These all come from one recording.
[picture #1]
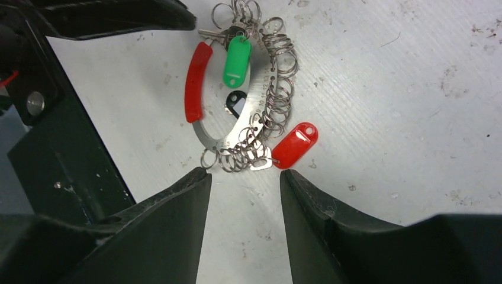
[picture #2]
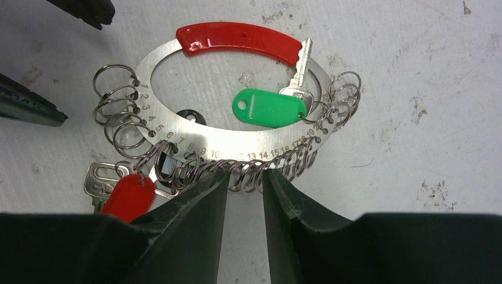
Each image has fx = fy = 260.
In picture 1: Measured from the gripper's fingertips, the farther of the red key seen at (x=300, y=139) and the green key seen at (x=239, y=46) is the green key.
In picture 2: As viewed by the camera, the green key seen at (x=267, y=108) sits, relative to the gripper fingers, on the right.
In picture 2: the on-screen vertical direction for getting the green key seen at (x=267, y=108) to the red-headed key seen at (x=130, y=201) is down
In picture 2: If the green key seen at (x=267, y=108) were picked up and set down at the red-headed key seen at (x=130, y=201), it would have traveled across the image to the left.
